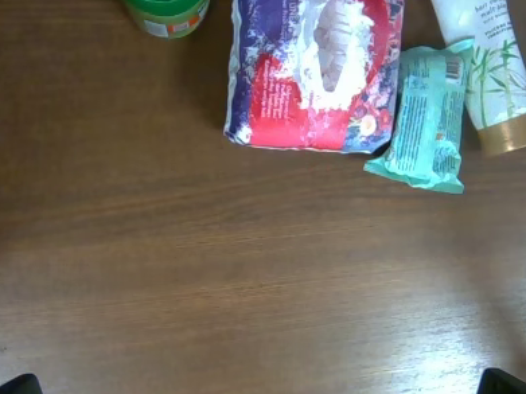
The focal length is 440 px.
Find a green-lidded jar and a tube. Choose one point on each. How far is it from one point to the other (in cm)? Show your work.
Green-lidded jar: pixel (168, 18), depth ~ 29.4 cm
Tube: pixel (506, 80), depth ~ 35.0 cm
Difference in the image plane ~ 26.1 cm
Depth difference = 35.0 - 29.4 = 5.6 cm
Total distance = sqrt(difference in the image plane**2 + depth difference**2) = sqrt(26.1**2 + 5.6**2) = 26.7 cm
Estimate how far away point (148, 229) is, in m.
0.379
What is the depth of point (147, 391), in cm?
40.4
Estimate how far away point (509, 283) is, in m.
0.433
